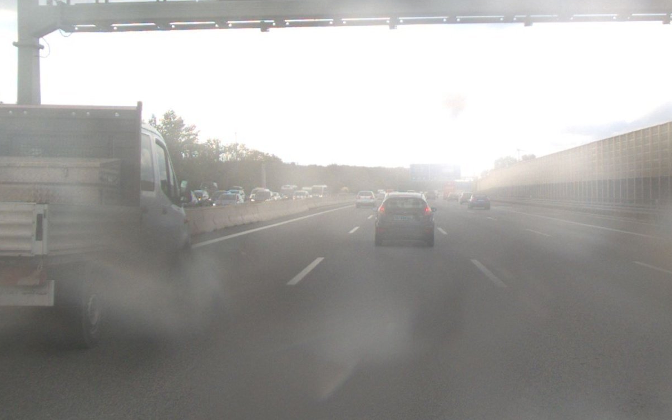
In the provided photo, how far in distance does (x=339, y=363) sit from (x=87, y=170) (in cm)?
285

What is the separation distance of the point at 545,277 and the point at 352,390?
969 centimetres

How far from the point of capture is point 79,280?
28.0 feet

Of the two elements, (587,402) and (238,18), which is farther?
(238,18)

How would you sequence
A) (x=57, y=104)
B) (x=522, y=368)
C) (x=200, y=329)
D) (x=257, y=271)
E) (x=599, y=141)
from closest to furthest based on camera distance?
(x=522, y=368) → (x=57, y=104) → (x=200, y=329) → (x=257, y=271) → (x=599, y=141)

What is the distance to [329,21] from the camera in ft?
77.8

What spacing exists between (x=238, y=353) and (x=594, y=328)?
410 cm

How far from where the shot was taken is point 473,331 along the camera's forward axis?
31.9 feet

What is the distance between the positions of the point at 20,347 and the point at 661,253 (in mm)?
18876

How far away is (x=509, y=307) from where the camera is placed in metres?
11.7

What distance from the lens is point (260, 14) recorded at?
72.4 ft

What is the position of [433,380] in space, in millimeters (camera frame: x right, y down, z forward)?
(780, 1310, 7212)

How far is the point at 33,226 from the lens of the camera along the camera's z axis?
730 centimetres

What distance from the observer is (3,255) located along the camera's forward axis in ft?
21.8

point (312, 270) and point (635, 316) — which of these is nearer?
point (635, 316)

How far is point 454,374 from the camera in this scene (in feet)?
24.5

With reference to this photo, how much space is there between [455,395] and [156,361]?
112 inches

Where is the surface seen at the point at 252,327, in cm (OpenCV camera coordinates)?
(-91, 123, 1008)

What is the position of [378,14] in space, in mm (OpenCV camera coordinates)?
(1044, -4566, 21915)

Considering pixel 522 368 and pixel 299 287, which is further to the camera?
pixel 299 287

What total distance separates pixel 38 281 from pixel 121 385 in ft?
3.37

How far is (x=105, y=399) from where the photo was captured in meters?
6.67

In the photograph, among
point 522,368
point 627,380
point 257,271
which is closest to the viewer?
point 627,380
